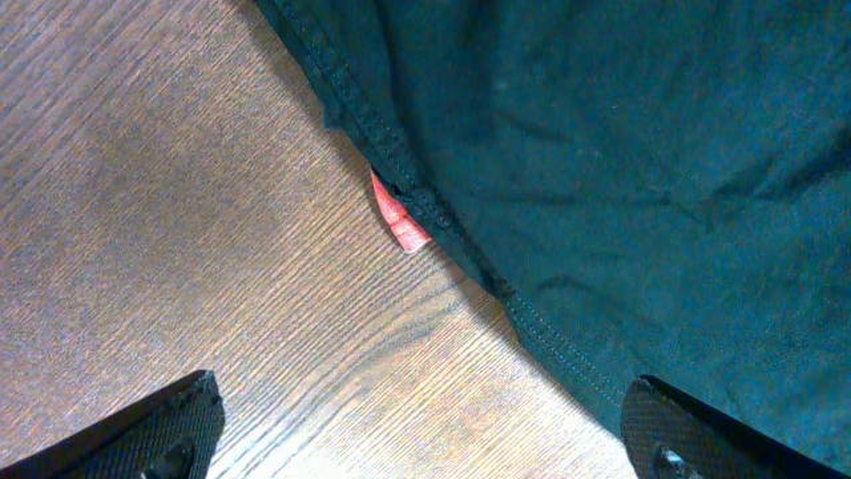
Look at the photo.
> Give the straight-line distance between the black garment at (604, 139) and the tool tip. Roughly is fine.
Approx. 160mm
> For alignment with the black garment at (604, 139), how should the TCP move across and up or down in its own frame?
85mm right / 29mm up
